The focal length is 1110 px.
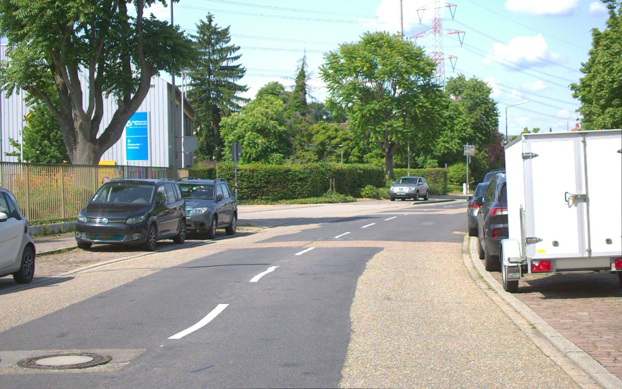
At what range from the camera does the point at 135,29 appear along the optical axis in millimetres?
35077

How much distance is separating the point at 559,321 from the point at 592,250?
0.96m

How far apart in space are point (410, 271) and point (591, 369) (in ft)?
32.3

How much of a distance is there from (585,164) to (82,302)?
21.9 feet

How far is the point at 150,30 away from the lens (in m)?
36.2

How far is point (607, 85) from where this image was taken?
37.4 meters

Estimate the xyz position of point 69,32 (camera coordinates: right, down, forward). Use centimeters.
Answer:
(-750, -491, 3470)

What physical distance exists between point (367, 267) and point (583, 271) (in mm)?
5901

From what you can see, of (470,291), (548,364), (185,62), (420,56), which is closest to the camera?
(548,364)

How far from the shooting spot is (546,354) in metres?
10.0

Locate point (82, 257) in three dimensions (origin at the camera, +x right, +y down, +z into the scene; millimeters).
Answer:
(-4802, 1416, 23536)

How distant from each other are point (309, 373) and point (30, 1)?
2757 cm

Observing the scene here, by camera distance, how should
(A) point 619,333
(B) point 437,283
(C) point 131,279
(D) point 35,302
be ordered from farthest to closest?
(C) point 131,279, (B) point 437,283, (D) point 35,302, (A) point 619,333

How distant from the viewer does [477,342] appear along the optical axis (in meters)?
10.6

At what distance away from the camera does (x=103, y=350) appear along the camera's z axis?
32.9 feet

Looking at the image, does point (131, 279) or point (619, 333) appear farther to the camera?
point (131, 279)

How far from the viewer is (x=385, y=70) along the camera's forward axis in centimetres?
7903

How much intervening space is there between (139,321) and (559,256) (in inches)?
209

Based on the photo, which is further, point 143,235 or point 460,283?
point 143,235

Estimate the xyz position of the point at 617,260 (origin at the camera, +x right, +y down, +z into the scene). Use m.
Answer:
(3.81, 0.85, 13.71)

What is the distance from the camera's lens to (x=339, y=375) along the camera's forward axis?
28.3 ft

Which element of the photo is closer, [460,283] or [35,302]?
[35,302]

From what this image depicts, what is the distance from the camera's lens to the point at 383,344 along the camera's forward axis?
10.3 m
